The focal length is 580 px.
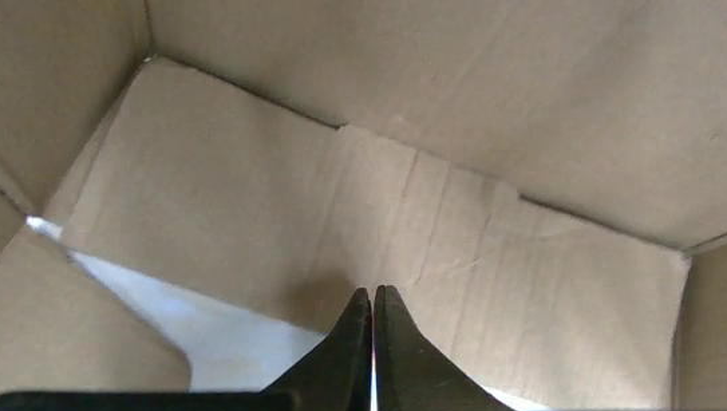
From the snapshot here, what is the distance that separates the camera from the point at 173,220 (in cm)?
16.4

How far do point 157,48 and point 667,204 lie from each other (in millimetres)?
155

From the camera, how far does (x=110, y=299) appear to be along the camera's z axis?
0.154m

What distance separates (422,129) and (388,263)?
0.041 meters

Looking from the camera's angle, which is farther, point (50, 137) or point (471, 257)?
point (471, 257)

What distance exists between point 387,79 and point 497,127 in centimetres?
3.3

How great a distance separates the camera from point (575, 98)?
137 mm

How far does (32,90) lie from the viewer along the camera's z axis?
129 millimetres

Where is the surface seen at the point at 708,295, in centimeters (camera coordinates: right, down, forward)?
(10.6, 2.8, 17.3)

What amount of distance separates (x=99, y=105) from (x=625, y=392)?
0.583 feet

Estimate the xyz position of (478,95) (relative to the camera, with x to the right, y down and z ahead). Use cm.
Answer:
(2.9, -2.8, 14.8)

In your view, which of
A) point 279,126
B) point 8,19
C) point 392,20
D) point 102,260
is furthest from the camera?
point 279,126

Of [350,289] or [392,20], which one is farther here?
[350,289]

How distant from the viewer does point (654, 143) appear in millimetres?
143

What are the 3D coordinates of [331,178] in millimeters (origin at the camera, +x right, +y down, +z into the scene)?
(-10, -8, 178)

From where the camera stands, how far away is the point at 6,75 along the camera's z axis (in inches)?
4.66

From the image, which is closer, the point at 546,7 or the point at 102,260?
the point at 546,7

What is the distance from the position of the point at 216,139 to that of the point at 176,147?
12 millimetres

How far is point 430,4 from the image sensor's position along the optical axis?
125 millimetres

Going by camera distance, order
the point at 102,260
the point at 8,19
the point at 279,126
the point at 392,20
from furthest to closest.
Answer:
the point at 279,126 > the point at 102,260 > the point at 392,20 > the point at 8,19

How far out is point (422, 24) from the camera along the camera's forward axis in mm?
132

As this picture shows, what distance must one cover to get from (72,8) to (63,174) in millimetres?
51

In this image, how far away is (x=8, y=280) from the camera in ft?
0.493
